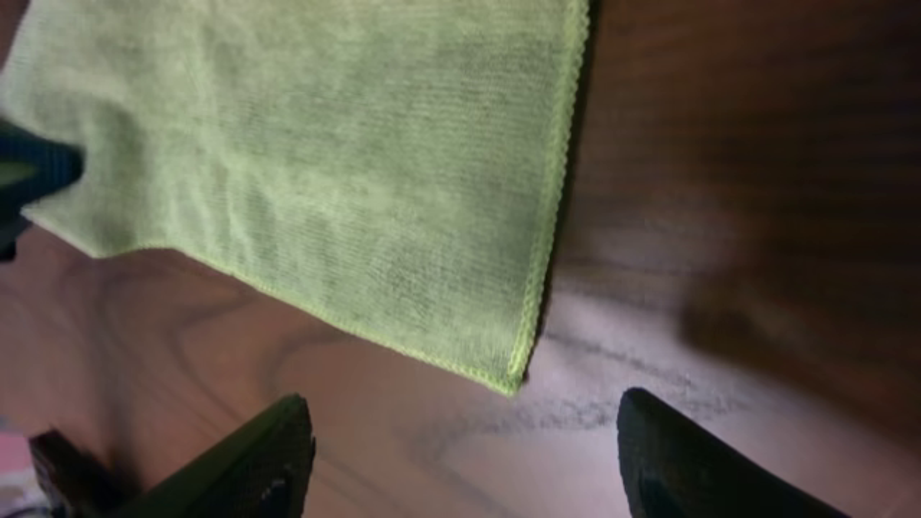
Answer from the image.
Query: How far does the green cloth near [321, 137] sit to either side of the jaws? Report lengths in inches. Roughly is fine. Don't use digits.
Result: Left: two inches
